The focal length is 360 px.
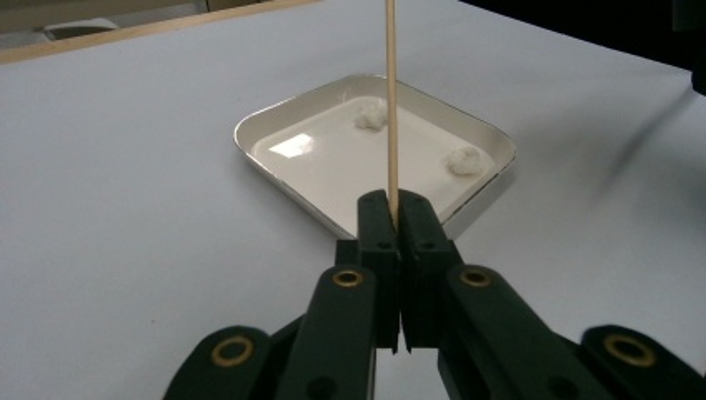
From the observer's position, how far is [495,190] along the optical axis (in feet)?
0.78

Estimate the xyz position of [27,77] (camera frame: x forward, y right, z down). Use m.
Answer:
(0.302, -0.274, -0.103)

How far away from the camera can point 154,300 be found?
0.544ft

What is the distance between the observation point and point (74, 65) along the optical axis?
0.32 m

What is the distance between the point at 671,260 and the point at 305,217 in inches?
8.28

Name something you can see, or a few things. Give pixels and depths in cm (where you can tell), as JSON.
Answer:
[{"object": "thin wooden skewer", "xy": [390, 100]}, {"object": "white tray", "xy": [492, 179], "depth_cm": 21.7}]

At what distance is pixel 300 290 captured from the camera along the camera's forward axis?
0.17m

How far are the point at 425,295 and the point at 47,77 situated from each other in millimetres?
379

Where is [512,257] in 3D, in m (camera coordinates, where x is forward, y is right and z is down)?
(0.199, 0.087, 0.032)

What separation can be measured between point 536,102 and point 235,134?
0.889 ft

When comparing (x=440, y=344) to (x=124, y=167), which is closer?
(x=440, y=344)

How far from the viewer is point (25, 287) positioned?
16.6 centimetres

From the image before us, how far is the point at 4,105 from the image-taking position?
0.885ft

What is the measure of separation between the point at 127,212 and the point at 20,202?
6.1 cm

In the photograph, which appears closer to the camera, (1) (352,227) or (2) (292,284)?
(2) (292,284)

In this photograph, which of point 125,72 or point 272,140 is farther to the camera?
point 125,72

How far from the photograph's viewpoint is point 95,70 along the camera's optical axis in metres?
0.32

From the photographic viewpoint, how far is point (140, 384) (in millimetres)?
140
